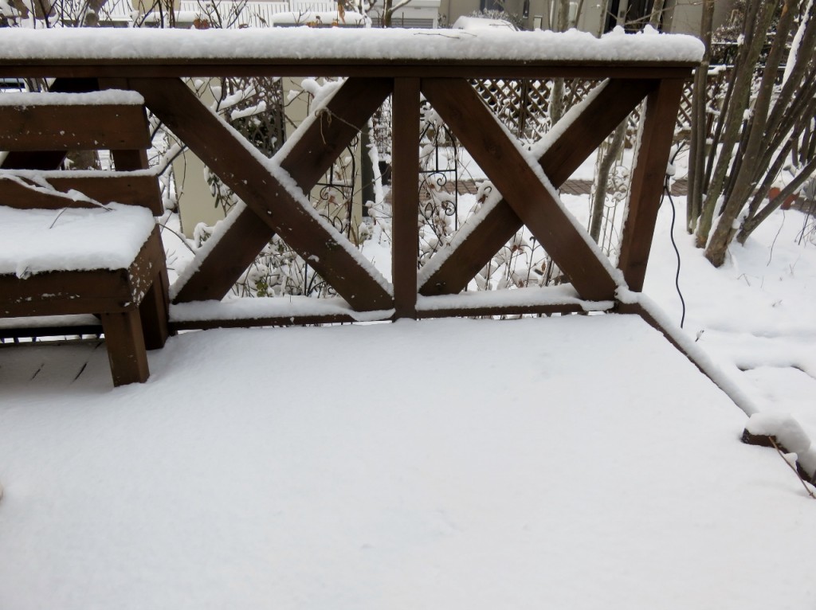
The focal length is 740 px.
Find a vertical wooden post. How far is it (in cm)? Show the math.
Location: (406, 194)
Edges: (404, 316), (406, 78)
Apparent span = √((406 − 404)² + (316 − 78)²) = 238 px
Actual span ≈ 73.6 cm
Depth = focal length × actual span / apparent span = 740 × 73.6 / 238 = 228.8 cm
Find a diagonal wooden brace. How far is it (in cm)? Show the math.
Location: (271, 191)
Edges: (170, 78), (369, 308)
Apparent span = √((369 − 170)² + (308 − 78)²) = 304 px
Actual span ≈ 92.2 cm
Depth = focal length × actual span / apparent span = 740 × 92.2 / 304 = 224.4 cm
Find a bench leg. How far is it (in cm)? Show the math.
Location: (156, 311)
Edges: (153, 349), (162, 268)
Apparent span = √((162 − 153)² + (349 − 268)²) = 81 px
Actual span ≈ 24.9 cm
Depth = focal length × actual span / apparent span = 740 × 24.9 / 81 = 227.5 cm
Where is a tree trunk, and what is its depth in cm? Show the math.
Location: (606, 178)
Edges: (590, 236), (623, 120)
Apparent span = √((623 − 590)² + (236 − 120)²) = 121 px
Actual span ≈ 60.0 cm
Depth = focal length × actual span / apparent span = 740 × 60.0 / 121 = 366.9 cm
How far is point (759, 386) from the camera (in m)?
3.317
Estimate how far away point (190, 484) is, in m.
1.748
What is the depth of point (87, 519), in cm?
165.5
